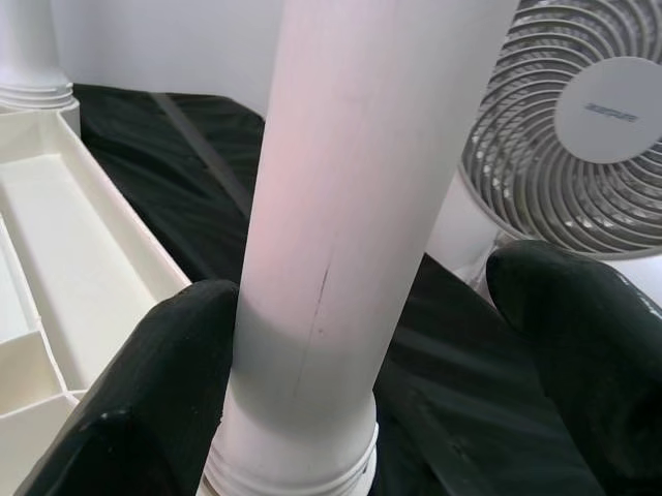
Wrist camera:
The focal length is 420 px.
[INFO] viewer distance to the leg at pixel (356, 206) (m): 0.072
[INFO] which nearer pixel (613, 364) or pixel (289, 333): pixel (613, 364)
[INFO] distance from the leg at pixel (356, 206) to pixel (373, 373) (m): 0.045
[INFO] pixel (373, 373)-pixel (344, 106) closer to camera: pixel (344, 106)
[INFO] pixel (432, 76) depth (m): 0.064
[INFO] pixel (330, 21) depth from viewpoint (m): 0.064
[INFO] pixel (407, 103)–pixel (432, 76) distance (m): 0.005
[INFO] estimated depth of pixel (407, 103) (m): 0.065
